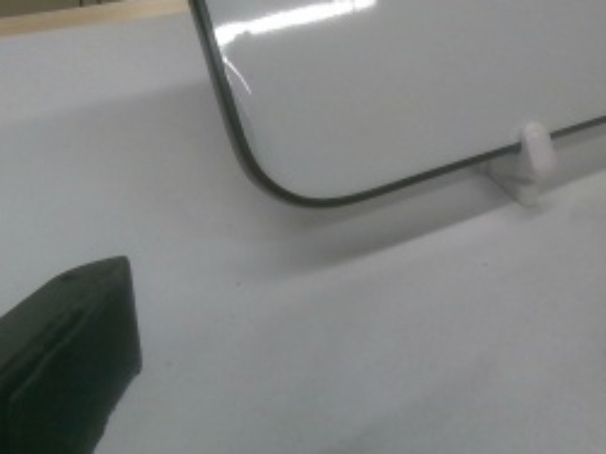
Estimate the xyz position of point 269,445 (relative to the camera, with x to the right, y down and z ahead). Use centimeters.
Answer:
(-1.0, 6.5, 15.4)

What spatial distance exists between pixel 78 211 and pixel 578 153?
0.237 meters

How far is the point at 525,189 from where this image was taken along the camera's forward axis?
221 millimetres

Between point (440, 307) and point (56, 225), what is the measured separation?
15.9 cm

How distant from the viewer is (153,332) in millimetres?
184

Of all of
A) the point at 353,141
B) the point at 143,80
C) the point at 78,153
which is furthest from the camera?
the point at 143,80

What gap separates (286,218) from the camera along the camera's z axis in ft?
0.737

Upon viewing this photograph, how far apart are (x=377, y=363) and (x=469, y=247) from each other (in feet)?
0.224

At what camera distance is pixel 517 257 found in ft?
0.681

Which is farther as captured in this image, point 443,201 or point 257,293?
point 443,201

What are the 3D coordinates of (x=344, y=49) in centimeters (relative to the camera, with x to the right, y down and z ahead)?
(1.5, -6.3, 18.8)

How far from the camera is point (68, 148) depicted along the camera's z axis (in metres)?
0.260

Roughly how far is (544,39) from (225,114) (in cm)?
13.9

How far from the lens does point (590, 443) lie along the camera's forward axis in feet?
0.501

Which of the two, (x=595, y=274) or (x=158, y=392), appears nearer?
(x=158, y=392)

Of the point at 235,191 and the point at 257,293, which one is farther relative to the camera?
the point at 235,191

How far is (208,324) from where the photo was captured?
18.6 centimetres

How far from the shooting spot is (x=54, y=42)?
0.338m

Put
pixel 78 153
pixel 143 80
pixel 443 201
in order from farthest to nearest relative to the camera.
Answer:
1. pixel 143 80
2. pixel 78 153
3. pixel 443 201

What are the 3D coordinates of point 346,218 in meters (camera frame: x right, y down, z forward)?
(0.019, -0.004, 0.225)

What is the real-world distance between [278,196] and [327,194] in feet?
0.056

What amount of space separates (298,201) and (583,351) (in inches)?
4.38

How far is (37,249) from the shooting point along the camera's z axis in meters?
0.212
